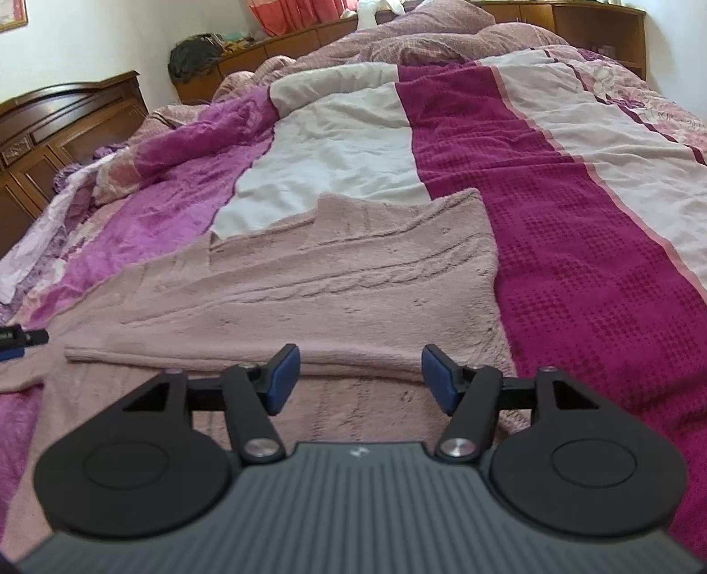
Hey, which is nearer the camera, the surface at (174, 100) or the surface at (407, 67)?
the surface at (407, 67)
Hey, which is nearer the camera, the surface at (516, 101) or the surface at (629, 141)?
the surface at (629, 141)
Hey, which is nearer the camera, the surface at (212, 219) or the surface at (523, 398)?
the surface at (523, 398)
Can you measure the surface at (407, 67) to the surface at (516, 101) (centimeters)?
about 26.4 cm
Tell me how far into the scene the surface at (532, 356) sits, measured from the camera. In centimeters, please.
about 17.4 cm
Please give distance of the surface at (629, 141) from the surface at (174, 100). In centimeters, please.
about 272.9 cm
